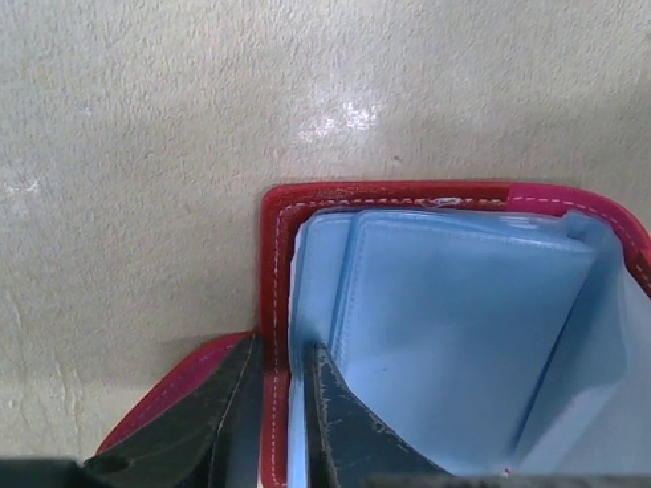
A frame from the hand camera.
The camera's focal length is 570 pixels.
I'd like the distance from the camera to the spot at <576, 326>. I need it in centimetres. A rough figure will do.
~15 centimetres

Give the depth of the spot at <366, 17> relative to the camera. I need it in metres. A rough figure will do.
~0.11 metres

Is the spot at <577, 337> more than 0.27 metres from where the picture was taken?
No

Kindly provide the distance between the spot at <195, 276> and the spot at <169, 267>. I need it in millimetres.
~7 millimetres

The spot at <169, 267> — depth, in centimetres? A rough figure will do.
~13 centimetres

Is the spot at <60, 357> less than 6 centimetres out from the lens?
No

